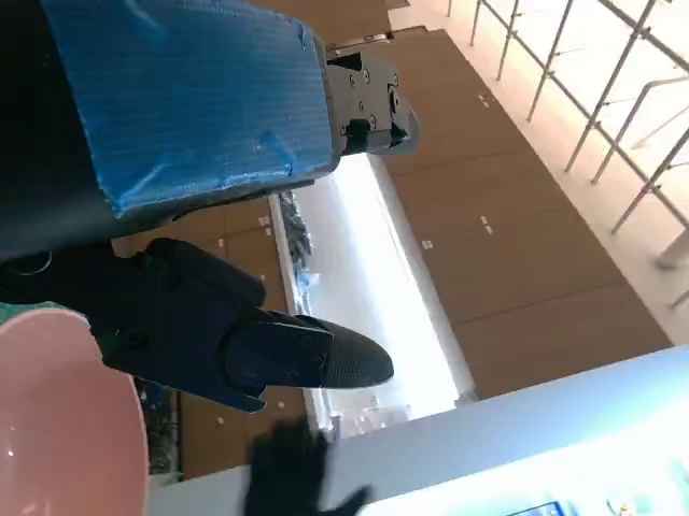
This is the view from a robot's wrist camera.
Pixel 365,456 appears at a camera distance of 3.2 feet.
The distance from the camera to pixel 416,305 minus the distance to pixel 635,464 comes out to 3.2 feet.
In camera coordinates, pixel 494,205 has a depth of 7.2 feet.
The distance between the camera and pixel 651,221 comes out to 7.7 feet.
The depth of pixel 488,319 is 6.2 feet.
The distance from pixel 494,205 to pixel 448,256 is 1.3 feet.
The camera sees pixel 448,256 at a depth of 6.9 feet.
